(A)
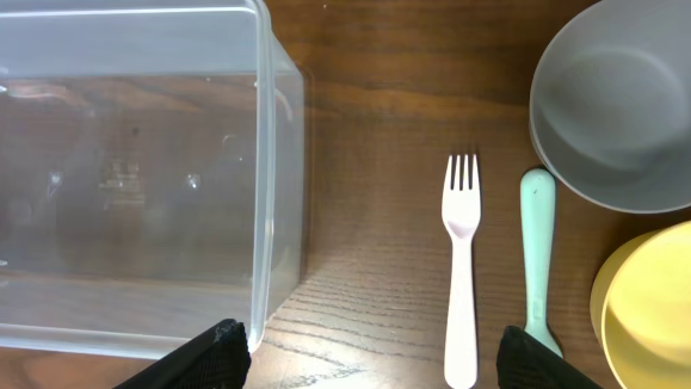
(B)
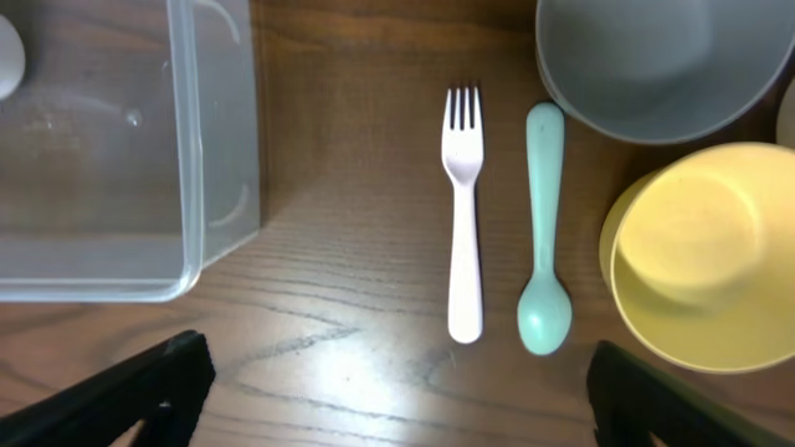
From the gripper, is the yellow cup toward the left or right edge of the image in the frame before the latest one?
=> Right.
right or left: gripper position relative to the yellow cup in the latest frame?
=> Left.
